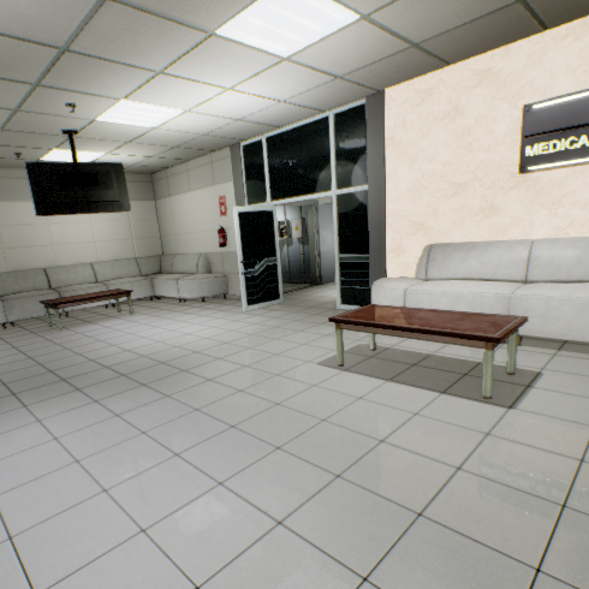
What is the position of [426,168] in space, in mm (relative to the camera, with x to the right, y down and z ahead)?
(1805, -1711, 5696)

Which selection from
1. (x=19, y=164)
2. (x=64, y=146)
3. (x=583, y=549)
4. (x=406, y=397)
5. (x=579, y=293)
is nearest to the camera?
(x=583, y=549)

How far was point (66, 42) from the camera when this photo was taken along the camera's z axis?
3.65m

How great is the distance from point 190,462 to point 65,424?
4.63ft

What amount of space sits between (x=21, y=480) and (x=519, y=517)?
115 inches

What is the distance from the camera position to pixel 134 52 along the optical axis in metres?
3.95

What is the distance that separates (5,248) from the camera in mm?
8169

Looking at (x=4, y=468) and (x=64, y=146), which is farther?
(x=64, y=146)

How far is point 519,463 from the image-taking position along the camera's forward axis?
228cm

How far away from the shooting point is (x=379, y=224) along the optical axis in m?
6.26

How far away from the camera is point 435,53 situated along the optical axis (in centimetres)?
486

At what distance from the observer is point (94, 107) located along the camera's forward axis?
5.29 metres

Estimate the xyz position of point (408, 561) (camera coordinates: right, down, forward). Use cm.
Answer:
(49, 117, 161)

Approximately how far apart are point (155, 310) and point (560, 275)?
7166 millimetres

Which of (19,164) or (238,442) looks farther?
(19,164)

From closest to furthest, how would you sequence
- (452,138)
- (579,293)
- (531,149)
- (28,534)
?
(28,534)
(579,293)
(531,149)
(452,138)

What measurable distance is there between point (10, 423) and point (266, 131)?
6.31m

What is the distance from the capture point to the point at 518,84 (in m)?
4.87

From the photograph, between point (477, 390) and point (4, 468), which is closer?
point (4, 468)

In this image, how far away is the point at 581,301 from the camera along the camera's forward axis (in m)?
3.95

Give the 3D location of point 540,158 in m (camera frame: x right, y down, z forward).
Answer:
(2.78, -1.52, 4.77)

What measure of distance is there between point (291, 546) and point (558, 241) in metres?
4.55

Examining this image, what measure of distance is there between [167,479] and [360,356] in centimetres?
266
